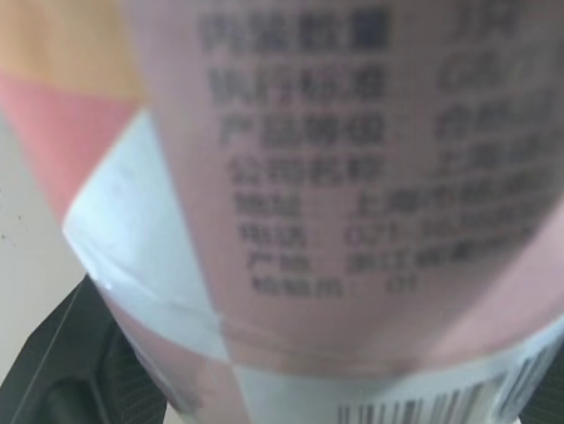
Question: What is the depth value of the surface at x=330, y=117 (centimeters)?
Answer: 3.9 cm

Question: What is the depth value of the surface at x=385, y=98 (centimeters)?
Answer: 3.8 cm

Question: What is the depth value of the surface at x=88, y=343 (centimeters)?
Answer: 6.2 cm

Question: What is the depth value of the surface at x=288, y=34 (centimeters)?
Answer: 3.6 cm

Question: What is the depth value of the surface at x=296, y=181 (centimeters)?
Answer: 4.2 cm

